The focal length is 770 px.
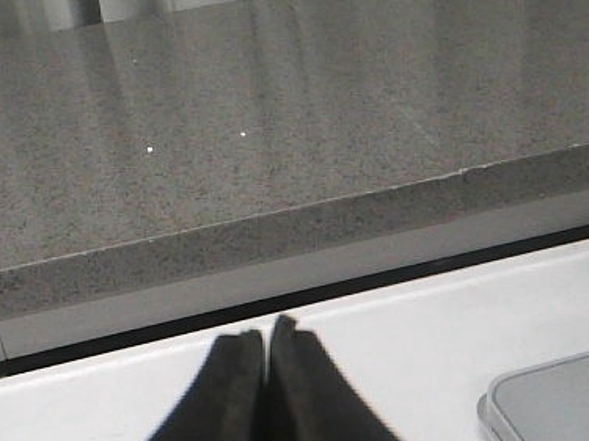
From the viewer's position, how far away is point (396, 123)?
0.692 meters

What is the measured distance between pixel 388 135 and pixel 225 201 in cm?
16.5

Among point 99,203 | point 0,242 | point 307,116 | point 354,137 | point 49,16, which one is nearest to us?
point 0,242

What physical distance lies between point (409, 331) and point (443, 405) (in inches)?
3.15

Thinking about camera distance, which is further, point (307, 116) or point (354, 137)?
point (307, 116)

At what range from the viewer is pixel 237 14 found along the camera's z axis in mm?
1062

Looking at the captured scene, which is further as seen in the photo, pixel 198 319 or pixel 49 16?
pixel 49 16

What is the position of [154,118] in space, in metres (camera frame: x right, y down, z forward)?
(-0.139, -0.102, 0.759)

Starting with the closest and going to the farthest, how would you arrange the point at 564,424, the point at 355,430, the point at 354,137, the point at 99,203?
the point at 355,430
the point at 564,424
the point at 99,203
the point at 354,137

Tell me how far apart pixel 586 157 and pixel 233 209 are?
0.286m

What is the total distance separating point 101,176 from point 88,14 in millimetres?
549

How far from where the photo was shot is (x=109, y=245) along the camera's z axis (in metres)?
0.557

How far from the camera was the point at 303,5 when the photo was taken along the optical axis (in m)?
1.073

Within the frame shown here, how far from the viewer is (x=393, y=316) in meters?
0.609

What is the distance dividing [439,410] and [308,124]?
0.973 ft

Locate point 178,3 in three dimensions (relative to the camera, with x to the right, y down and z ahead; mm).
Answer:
(-171, -319, 1122)

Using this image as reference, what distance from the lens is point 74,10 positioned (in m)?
1.096

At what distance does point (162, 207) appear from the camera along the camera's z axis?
597 millimetres

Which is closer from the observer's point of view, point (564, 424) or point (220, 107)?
point (564, 424)

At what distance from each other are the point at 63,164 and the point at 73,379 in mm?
208

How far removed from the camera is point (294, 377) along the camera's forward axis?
0.104 metres

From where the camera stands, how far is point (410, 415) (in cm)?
52.0

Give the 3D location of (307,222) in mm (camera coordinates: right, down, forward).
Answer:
(10, 1, 587)
